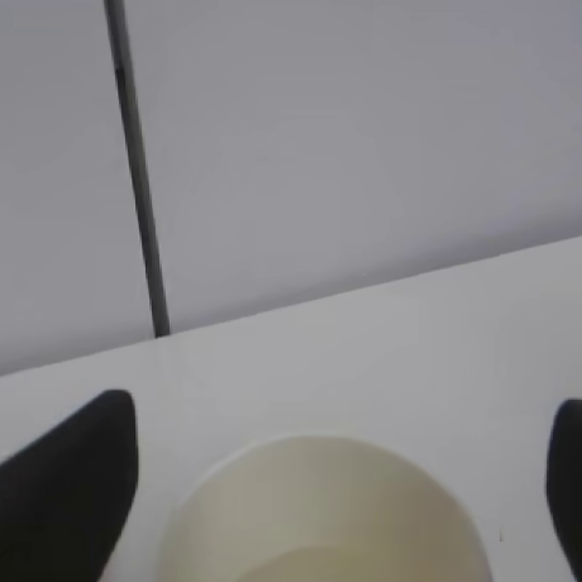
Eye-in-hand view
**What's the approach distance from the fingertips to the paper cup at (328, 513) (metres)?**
0.033 metres or so.

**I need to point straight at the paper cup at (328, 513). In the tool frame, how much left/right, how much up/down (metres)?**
Go 0.005 metres to the left and 0.053 metres down.

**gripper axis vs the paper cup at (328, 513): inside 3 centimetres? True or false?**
False

